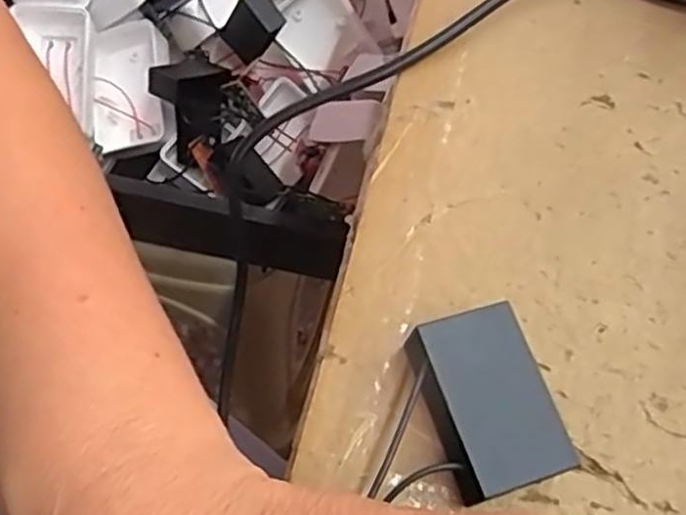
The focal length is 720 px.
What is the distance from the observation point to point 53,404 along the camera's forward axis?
15.5cm

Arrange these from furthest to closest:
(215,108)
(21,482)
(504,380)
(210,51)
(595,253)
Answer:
(210,51)
(215,108)
(595,253)
(504,380)
(21,482)

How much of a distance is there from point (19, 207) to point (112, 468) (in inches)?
3.28

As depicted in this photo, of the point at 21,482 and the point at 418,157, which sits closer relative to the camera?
the point at 21,482

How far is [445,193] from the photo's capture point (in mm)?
237

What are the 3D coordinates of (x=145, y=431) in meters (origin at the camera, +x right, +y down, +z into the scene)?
(-0.044, 0.038, 0.156)

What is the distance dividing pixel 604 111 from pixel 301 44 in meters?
0.312

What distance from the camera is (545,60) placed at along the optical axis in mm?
270

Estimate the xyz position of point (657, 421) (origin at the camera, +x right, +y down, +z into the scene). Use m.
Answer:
(0.092, 0.048, 0.213)

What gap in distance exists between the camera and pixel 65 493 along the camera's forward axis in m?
0.144

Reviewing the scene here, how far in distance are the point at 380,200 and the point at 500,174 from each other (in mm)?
43

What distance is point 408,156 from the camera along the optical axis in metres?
0.243

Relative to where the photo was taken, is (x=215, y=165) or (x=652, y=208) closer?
(x=652, y=208)

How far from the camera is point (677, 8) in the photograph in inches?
11.24

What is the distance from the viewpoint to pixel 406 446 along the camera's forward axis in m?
0.203

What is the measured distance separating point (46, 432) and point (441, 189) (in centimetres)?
14.2

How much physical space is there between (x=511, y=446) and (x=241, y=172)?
335 millimetres

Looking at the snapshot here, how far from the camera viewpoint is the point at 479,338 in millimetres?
199

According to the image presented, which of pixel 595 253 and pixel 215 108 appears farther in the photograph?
pixel 215 108

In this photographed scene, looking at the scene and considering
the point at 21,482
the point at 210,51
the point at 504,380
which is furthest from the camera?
the point at 210,51

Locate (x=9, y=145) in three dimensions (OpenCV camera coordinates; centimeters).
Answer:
(-9.5, -3.2, 20.4)

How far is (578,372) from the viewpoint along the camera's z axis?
21.8 cm
